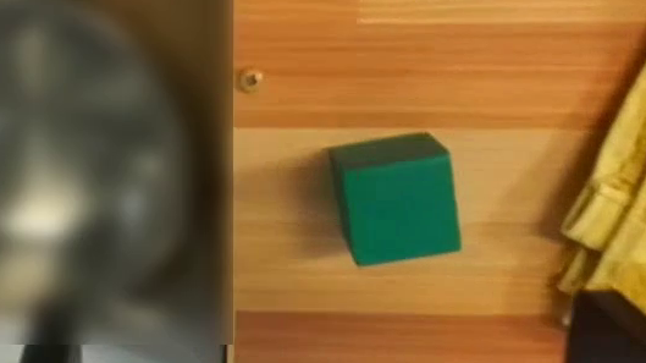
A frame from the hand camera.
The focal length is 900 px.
Operator: depth from camera for the green cube @ (398, 203)
A: 510 millimetres B: 254 millimetres
Robot: B
Operator: Looking at this photo, what's the depth of the spot at (596, 260)?
A: 519 millimetres B: 290 millimetres
Robot: B
Operator: So how far is the green cube @ (398, 203) from the spot at (280, 169)?
A: 24 millimetres B: 72 millimetres C: 125 millimetres D: 41 millimetres
Robot: D
Operator: Between the spot at (249, 285) and the spot at (50, 235), which is at greater depth?
A: the spot at (249, 285) B: the spot at (50, 235)
Robot: B
Operator: Depth-wise, which is further back, the spot at (280, 169) or the spot at (105, 166)?
A: the spot at (105, 166) B: the spot at (280, 169)
Robot: A
